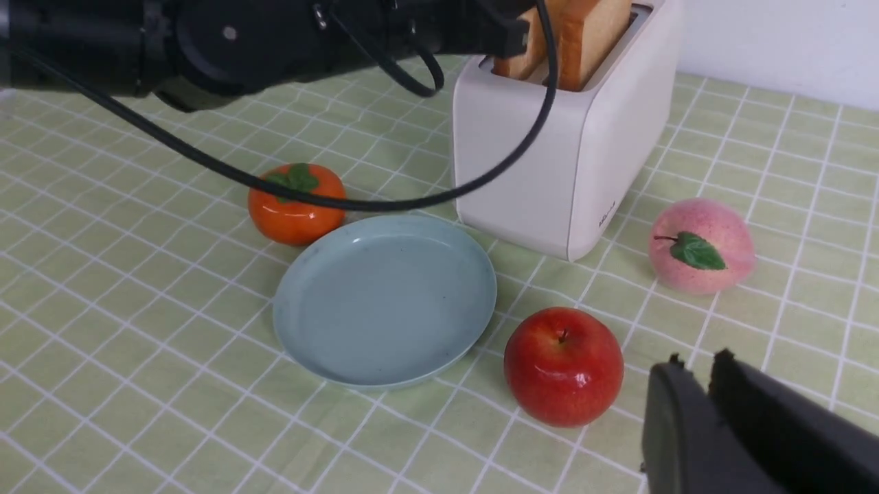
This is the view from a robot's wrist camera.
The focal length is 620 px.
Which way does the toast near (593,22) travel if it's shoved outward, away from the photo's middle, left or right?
Right
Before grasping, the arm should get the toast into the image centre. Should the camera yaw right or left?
Right
